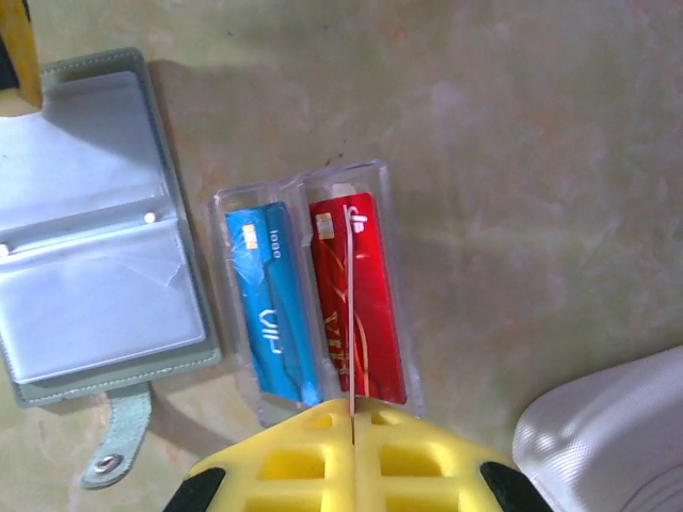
the surface at column 346, row 113 / the surface at column 280, row 158 distance: 1.6 inches
depth at the surface at column 215, row 110: 8.1 inches
the surface at column 14, row 159 distance to camera: 7.5 inches
measured depth of the surface at column 229, row 273: 8.4 inches
the surface at column 649, row 239 depth estimate: 9.1 inches
sensor-to-surface at column 346, row 113 distance: 8.3 inches
